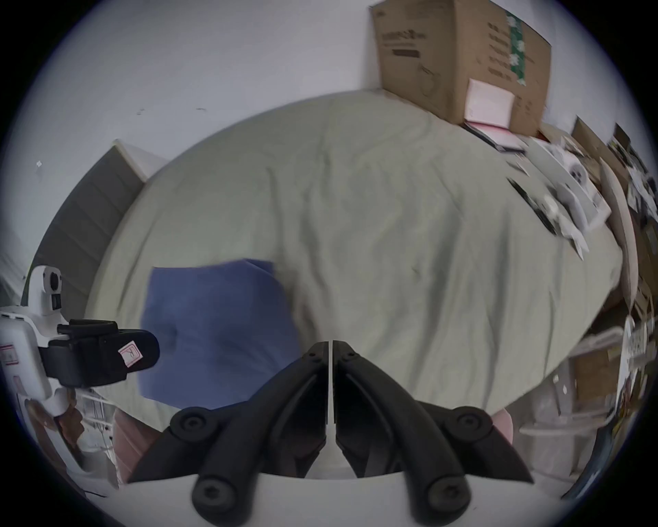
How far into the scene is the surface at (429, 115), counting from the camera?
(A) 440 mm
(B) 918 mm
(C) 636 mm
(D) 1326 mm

(A)

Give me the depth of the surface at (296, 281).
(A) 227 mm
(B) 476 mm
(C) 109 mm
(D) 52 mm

(A)

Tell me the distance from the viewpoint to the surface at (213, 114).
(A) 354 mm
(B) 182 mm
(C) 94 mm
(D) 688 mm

(D)

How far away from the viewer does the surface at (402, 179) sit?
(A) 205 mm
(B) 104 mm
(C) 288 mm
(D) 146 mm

(C)

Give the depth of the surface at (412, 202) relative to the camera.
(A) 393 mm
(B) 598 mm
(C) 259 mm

(C)

